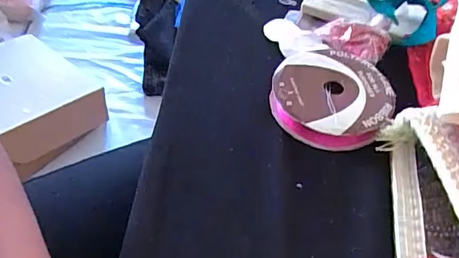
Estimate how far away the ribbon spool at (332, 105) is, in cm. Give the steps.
Endpoints: (269, 99), (395, 99)
True size ≈ 10.4 cm
Size in pixels = 395 - 269 = 126 px
Focal length ≈ 460 px
Depth = focal length · true size / size in pixels = 460 · 10.4 / 126 = 38.0 cm
